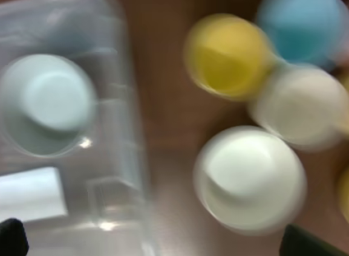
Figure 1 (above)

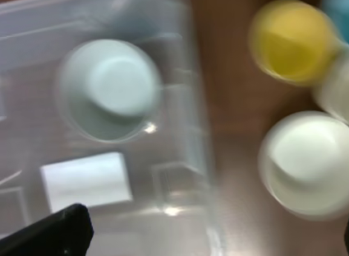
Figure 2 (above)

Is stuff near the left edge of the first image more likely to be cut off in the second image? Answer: no
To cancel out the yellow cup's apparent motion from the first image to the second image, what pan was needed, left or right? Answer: right
